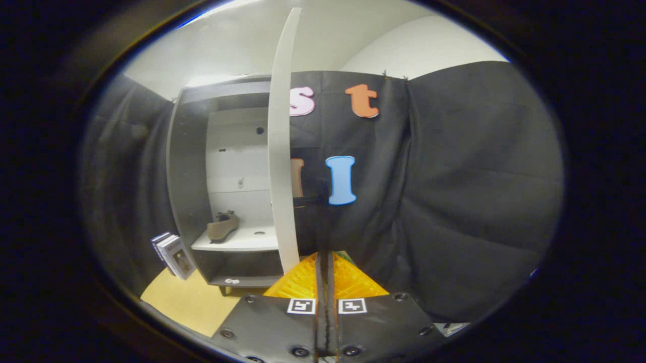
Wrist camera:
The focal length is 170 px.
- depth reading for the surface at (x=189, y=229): 39 centimeters
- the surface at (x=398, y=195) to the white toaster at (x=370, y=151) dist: white toaster not found
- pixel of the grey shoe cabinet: (x=187, y=166)
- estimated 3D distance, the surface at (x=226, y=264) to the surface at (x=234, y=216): 26 centimeters
